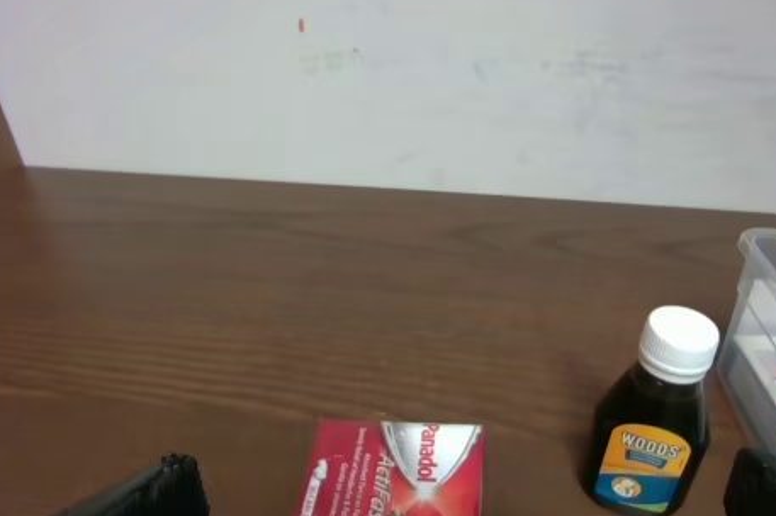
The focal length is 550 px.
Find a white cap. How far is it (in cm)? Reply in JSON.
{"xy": [680, 336], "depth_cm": 22.9}
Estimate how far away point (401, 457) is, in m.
0.268
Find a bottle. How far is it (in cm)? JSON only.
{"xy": [649, 435], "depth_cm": 24.9}
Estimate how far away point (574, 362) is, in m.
0.383
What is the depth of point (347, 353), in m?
0.384
